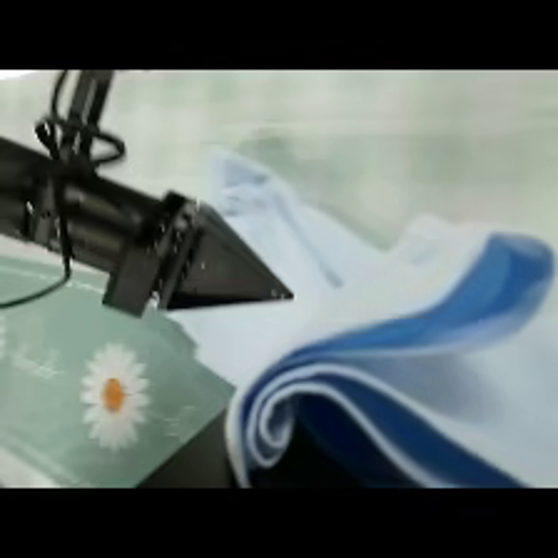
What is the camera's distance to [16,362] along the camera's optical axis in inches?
30.75

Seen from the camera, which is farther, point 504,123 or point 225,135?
point 225,135

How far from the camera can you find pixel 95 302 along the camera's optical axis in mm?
683

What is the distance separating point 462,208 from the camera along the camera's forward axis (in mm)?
417

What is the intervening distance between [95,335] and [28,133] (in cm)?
33.8

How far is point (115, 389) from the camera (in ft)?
2.124

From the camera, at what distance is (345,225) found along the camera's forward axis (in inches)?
18.78

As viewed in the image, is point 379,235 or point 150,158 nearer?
point 379,235

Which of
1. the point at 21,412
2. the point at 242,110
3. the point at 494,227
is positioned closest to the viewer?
the point at 494,227

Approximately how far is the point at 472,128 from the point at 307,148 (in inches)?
5.60

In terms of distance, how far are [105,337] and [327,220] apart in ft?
1.019

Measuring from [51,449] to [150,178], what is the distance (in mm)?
358

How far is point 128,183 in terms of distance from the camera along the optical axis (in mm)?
662

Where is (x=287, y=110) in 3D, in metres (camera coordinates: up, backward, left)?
(0.183, -0.524, -0.042)

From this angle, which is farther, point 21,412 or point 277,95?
point 21,412

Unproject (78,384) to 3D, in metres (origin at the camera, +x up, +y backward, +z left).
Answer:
(-0.090, -0.687, 0.197)

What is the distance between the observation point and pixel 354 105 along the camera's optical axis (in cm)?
48.0

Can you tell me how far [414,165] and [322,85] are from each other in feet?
0.398

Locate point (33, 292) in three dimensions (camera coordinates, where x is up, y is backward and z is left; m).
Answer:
(0.023, -0.771, 0.282)

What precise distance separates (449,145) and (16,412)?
0.631 meters

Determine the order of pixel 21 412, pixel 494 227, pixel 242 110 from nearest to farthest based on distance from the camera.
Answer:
pixel 494 227 < pixel 242 110 < pixel 21 412

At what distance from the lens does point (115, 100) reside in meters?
0.686

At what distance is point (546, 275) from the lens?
0.376 meters
